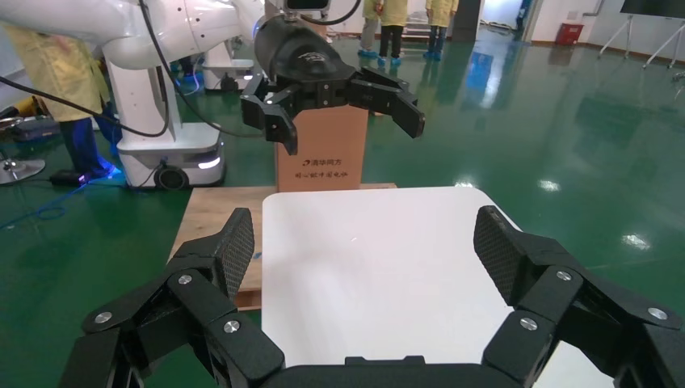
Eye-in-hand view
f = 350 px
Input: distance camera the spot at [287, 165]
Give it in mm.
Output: Its depth is about 1650 millimetres.
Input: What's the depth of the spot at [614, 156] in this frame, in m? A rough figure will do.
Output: It's roughly 2.97 metres from the lens.
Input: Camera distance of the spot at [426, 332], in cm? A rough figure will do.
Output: Its depth is about 56 centimetres.
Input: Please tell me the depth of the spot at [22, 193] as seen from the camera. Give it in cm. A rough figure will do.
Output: Maybe 225 centimetres.
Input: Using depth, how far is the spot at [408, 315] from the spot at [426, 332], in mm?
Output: Best guess: 40 millimetres.
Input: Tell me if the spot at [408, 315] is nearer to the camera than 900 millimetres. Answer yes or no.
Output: Yes
